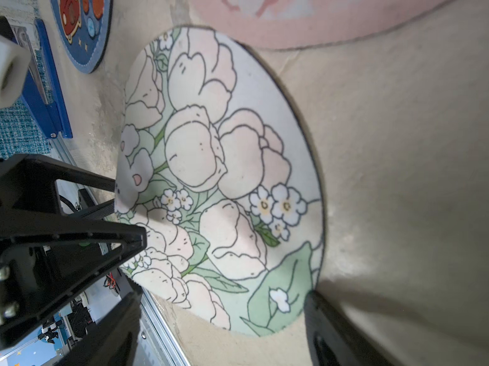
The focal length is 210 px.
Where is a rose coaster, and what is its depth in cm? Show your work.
Pixel: (217, 181)
Edges: (209, 321), (236, 42)
Size in the image = √((236 - 209)² + (321 - 42)²) = 280 px
Actual size ≈ 16.8 cm
Depth = focal length × actual size / size in the image = 210 × 16.8 / 280 = 12.6 cm
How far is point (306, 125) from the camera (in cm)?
8.2
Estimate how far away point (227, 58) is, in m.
0.097
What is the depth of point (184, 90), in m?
0.121
